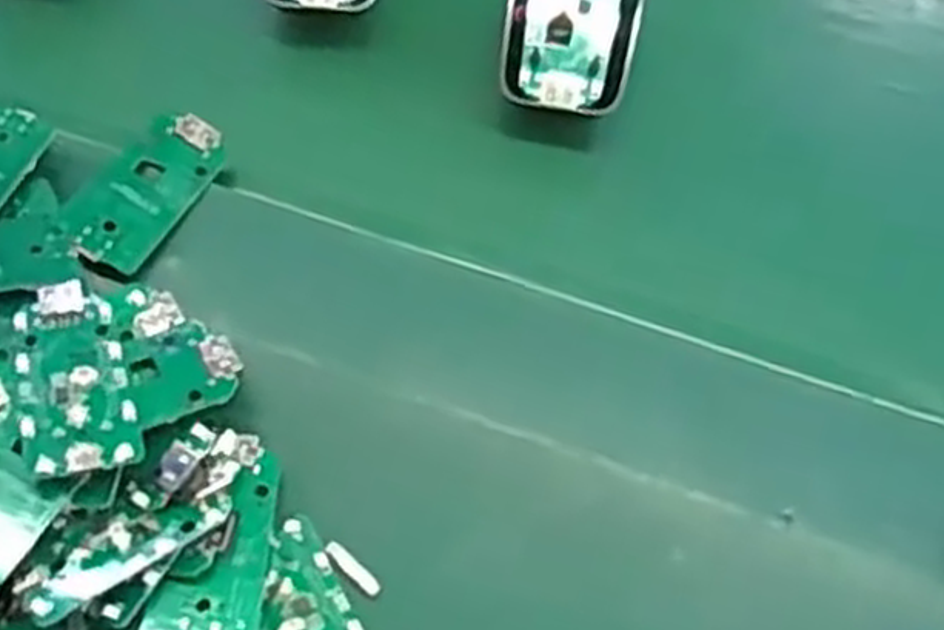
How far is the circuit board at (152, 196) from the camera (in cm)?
40.0
